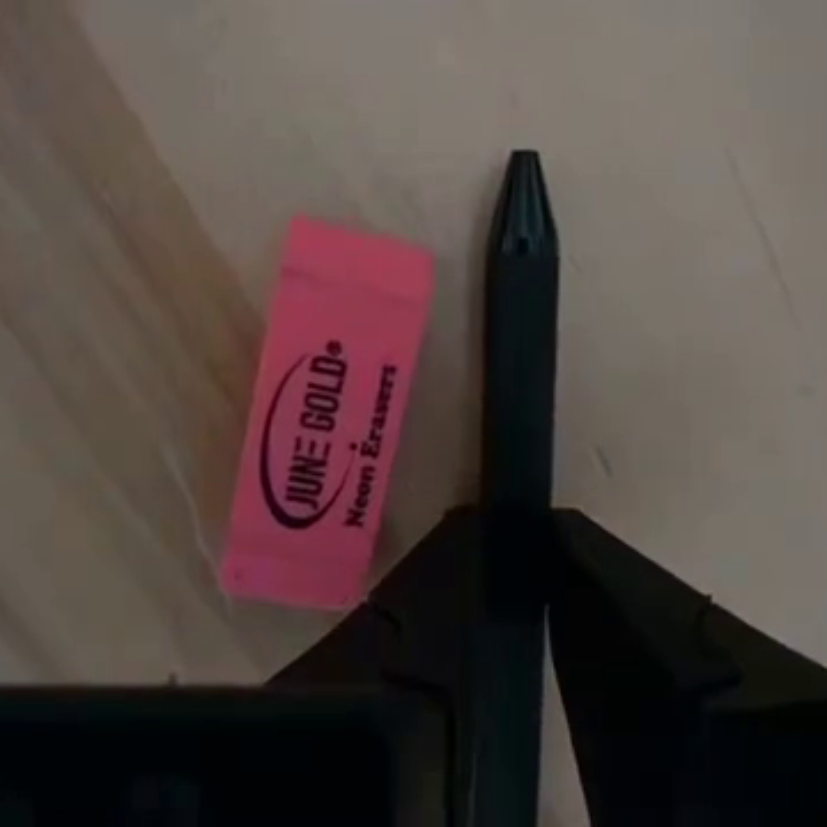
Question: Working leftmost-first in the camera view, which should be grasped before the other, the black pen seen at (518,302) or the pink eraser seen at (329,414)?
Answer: the pink eraser

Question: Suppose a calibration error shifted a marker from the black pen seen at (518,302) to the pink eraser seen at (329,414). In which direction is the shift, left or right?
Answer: left

